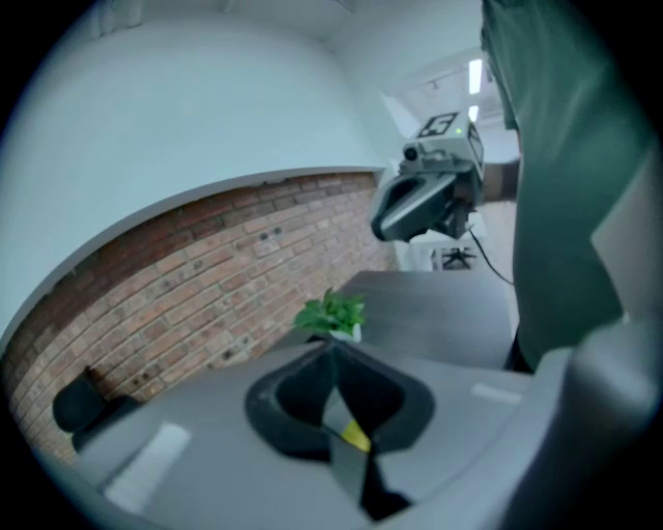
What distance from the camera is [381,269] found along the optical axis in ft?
4.23

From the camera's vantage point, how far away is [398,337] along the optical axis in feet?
1.45

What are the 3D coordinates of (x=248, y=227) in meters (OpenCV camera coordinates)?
(-0.358, -0.157, 0.608)

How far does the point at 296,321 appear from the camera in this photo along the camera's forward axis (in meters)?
0.40

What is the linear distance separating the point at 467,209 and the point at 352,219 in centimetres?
94.5

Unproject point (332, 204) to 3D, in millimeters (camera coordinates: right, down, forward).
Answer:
(-1, -372, 935)

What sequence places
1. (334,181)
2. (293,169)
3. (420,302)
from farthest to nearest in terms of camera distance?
(334,181) → (293,169) → (420,302)

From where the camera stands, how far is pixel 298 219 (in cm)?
77.8

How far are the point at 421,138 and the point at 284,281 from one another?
0.70 metres

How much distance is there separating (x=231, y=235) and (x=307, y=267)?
39.0cm

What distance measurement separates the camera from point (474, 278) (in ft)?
1.71

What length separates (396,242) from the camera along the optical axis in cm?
143.7

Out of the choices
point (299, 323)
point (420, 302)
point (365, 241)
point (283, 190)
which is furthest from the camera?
point (365, 241)

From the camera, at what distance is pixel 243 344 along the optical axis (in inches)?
22.41

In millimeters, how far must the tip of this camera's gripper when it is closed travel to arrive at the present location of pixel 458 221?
198

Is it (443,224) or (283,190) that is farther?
(283,190)

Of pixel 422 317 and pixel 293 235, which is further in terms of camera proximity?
pixel 293 235

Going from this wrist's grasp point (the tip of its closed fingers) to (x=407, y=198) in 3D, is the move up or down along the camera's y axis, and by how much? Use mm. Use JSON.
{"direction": "up", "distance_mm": 119}

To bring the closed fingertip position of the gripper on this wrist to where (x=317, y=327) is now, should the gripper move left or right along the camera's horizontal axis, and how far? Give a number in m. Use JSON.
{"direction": "left", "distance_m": 0.052}

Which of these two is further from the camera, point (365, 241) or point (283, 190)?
point (365, 241)

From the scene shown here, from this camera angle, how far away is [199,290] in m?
0.47

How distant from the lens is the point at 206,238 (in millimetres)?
498

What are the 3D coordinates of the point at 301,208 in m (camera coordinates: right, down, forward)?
(-0.160, -0.294, 0.790)

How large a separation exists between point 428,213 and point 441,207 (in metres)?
0.02

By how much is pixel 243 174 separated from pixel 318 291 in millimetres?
650

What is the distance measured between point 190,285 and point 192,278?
2.4cm

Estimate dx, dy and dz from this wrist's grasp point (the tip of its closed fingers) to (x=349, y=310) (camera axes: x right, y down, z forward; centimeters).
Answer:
(4.8, 9.5, 37.6)
